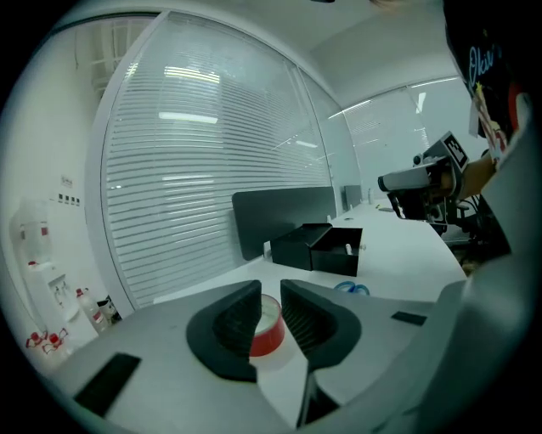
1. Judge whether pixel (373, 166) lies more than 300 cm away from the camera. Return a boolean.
False
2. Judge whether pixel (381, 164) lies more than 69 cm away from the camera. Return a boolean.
True
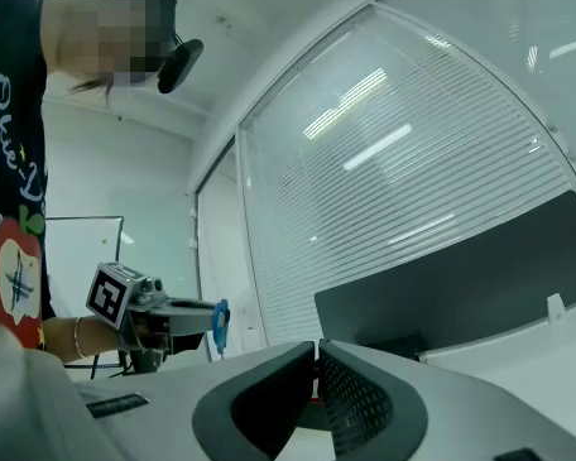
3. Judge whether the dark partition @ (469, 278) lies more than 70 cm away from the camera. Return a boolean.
False
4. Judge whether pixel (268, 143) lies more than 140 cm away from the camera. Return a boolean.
False
